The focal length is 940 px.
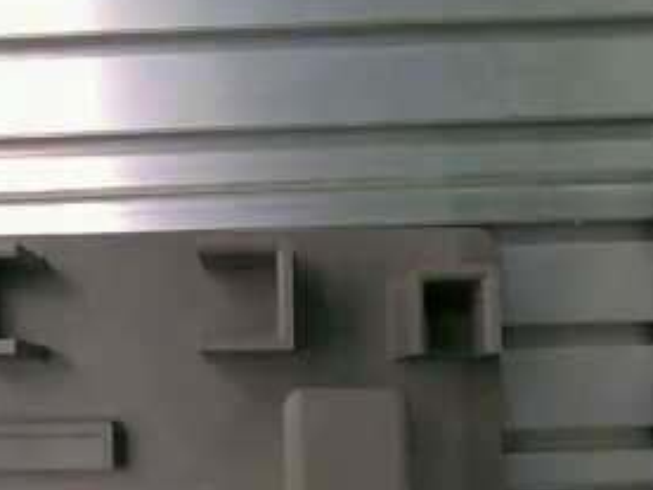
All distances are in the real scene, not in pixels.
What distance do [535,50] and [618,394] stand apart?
0.447 feet

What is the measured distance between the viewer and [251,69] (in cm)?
37.3

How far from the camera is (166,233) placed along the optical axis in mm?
354

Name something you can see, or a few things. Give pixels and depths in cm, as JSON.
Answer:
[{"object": "grey holder block", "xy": [209, 465], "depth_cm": 34.1}]

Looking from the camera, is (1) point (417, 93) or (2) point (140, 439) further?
(1) point (417, 93)

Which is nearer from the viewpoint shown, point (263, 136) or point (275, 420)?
point (275, 420)

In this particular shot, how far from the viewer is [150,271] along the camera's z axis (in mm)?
351

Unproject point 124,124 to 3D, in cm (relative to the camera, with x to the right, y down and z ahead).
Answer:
(-7.9, -4.6, 36.7)

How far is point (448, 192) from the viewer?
0.37 m

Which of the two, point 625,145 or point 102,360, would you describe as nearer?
point 102,360

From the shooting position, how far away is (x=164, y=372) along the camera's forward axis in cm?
34.5

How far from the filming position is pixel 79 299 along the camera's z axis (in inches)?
13.71

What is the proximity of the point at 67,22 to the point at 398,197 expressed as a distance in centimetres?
14.7

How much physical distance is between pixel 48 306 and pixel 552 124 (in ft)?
0.68

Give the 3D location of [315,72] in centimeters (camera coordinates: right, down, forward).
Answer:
(-0.5, -6.6, 37.5)

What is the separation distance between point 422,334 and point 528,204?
0.09 metres

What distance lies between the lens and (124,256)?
35.2cm

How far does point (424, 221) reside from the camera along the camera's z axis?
367mm
